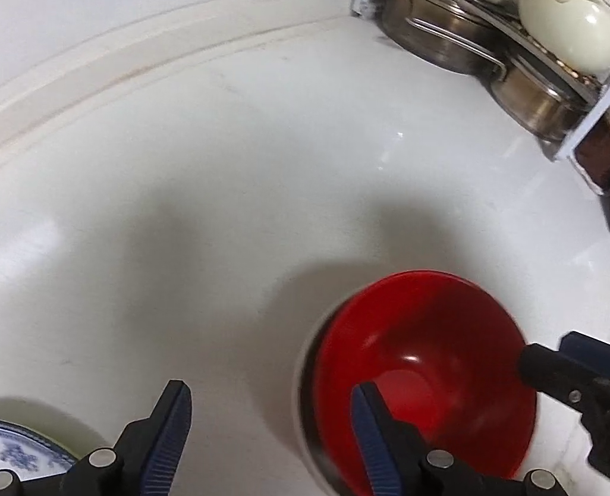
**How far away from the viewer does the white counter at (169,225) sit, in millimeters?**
About 259 millimeters.

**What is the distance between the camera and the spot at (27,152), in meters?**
About 0.274 meters.

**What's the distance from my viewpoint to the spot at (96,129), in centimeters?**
About 29.9 centimeters.

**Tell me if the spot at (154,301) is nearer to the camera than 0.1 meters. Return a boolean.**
False

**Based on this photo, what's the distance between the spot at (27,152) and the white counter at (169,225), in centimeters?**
About 18.6 centimeters.

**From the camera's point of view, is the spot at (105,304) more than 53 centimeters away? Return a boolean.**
False

